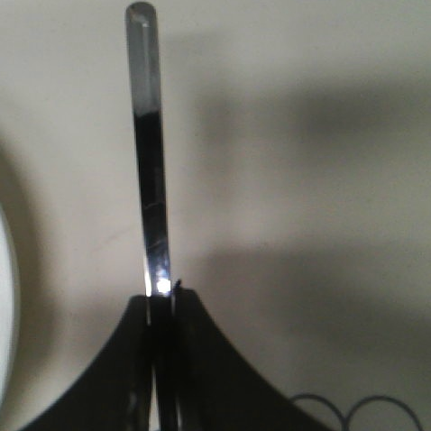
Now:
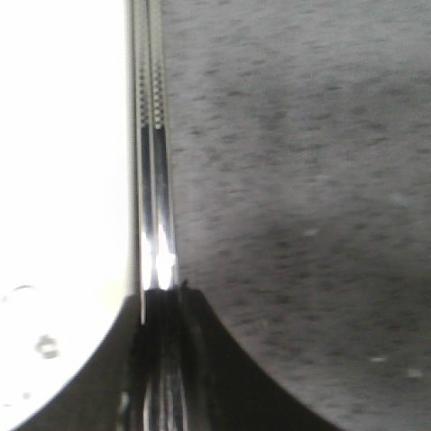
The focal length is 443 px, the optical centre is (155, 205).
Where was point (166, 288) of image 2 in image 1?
moved
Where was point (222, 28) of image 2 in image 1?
out of view
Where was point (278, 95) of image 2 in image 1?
out of view
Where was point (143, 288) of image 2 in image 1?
moved
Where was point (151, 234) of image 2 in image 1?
moved
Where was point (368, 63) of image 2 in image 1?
out of view
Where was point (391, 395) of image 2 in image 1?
out of view
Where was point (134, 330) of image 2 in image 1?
on the gripper
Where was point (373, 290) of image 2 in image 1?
out of view
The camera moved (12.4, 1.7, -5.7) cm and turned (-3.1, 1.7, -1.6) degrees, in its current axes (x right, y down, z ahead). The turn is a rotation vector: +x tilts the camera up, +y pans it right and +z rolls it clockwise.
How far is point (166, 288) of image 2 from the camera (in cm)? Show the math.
Match in image 1: it moved, so can't triangulate
Estimated depth ≈ 13.4 cm
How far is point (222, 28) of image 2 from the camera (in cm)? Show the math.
Match in image 1: out of view, so can't triangulate
Estimated depth ≈ 19.9 cm
